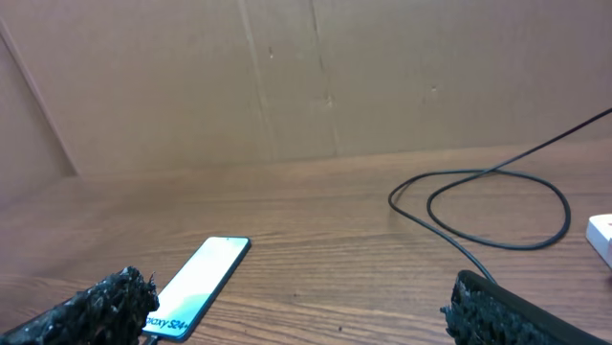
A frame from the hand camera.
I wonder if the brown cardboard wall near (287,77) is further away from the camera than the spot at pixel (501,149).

yep

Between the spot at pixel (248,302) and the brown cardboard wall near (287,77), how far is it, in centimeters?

around 43.2cm

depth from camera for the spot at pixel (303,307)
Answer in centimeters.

around 31.9cm

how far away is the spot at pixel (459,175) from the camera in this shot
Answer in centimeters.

around 48.2cm

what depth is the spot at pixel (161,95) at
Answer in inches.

around 28.6in

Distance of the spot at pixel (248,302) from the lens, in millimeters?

around 340mm

